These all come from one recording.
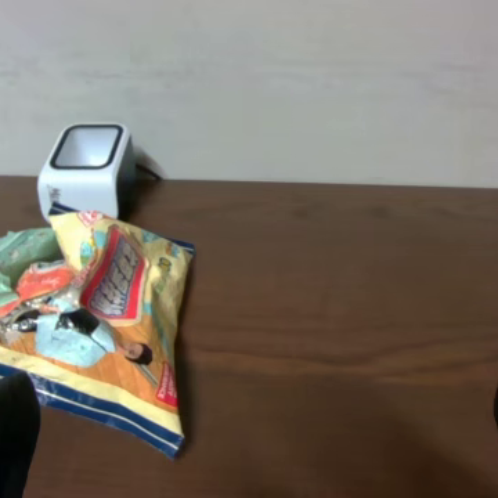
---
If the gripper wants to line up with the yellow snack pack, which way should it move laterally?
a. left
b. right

a

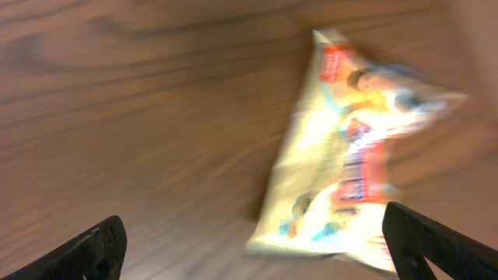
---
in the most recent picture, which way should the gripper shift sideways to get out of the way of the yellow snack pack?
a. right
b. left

b

